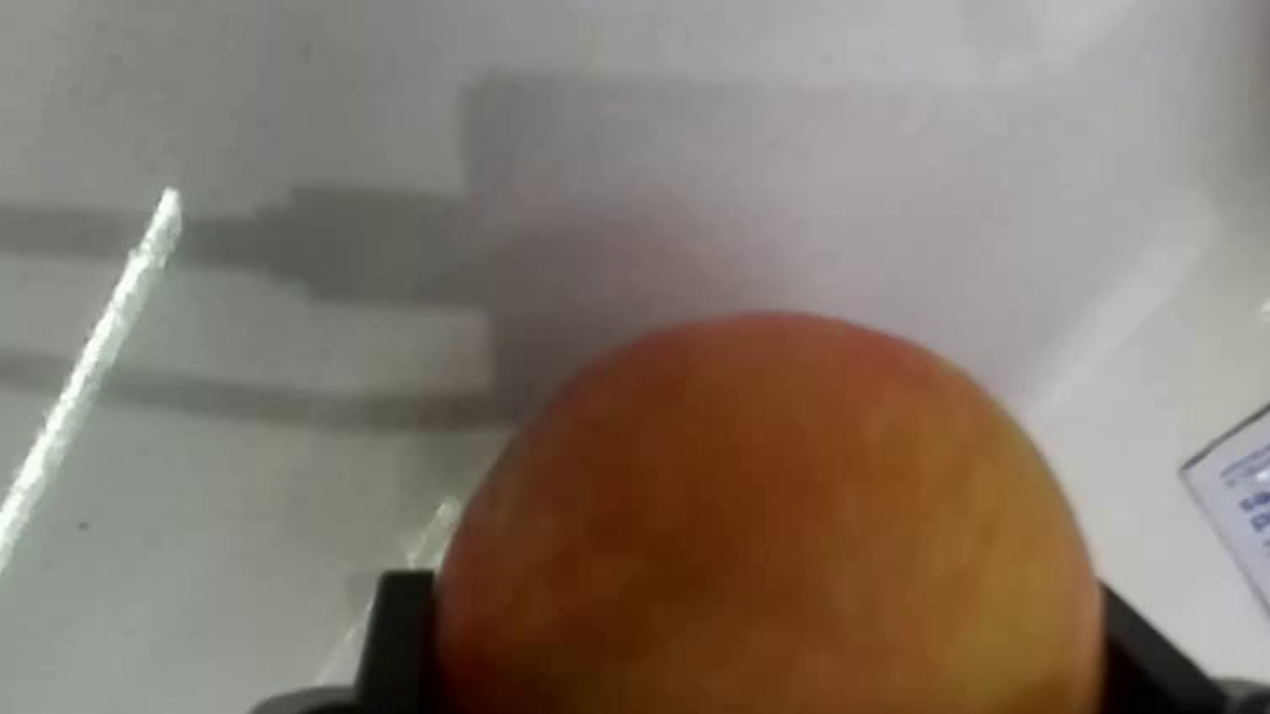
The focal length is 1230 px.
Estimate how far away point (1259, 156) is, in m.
0.174
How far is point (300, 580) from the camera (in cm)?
19.1
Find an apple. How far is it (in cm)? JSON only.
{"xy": [769, 589], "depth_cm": 11.7}
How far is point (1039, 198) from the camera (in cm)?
17.3
